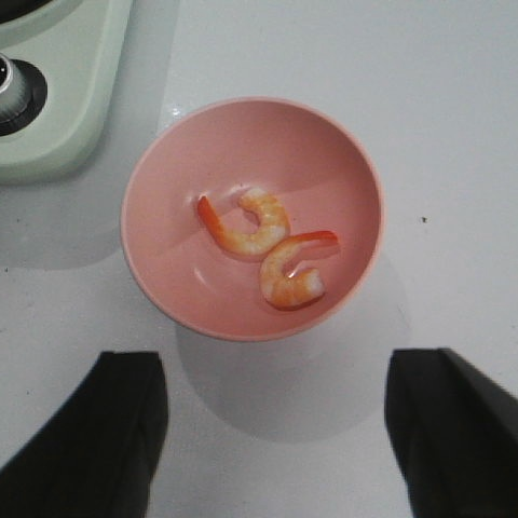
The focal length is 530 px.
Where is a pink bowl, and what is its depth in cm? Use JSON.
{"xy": [278, 146], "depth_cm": 30.9}
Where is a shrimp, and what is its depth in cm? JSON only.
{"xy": [273, 220], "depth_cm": 31.7}
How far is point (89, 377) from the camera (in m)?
0.101
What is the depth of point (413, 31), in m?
0.374
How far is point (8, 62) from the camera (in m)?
0.285
